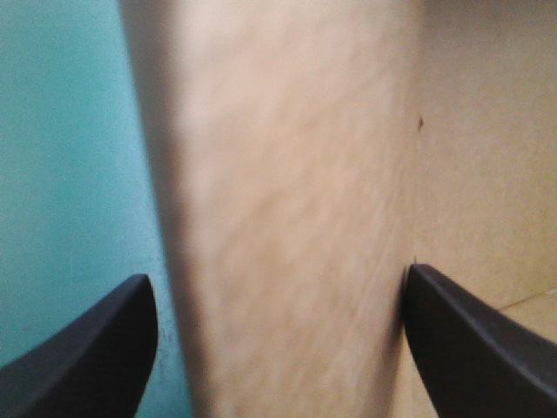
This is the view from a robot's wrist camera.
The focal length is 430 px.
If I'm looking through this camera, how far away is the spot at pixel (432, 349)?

0.102 m

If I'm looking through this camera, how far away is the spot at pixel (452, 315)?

0.091 m

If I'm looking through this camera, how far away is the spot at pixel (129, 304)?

0.100 m

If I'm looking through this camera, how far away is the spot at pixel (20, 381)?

0.070 m

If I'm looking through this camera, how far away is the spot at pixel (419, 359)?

0.109 m

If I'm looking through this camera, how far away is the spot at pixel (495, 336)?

0.080 m

